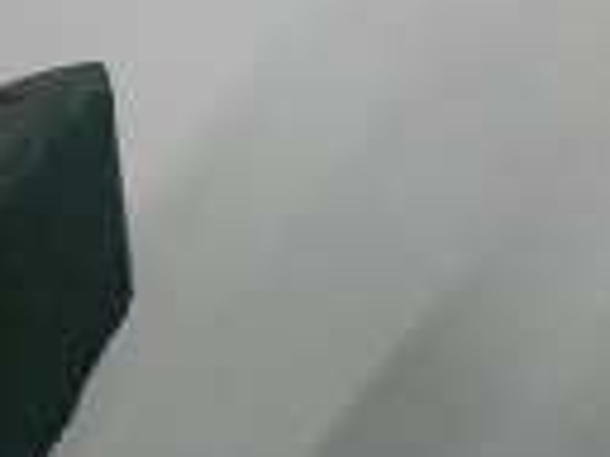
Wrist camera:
Between the spot at (521, 392) and the spot at (383, 107), the one that comes first in depth is the spot at (521, 392).
As for the spot at (193, 2) and the spot at (436, 354), the farther away is the spot at (193, 2).
Measured from the camera, the spot at (436, 30) is 15.4 cm away.
The camera's distance to the spot at (397, 159) comes out to 14.5 cm.
The straight-line distance between the spot at (193, 2) and the spot at (436, 354) is 7.0 cm.
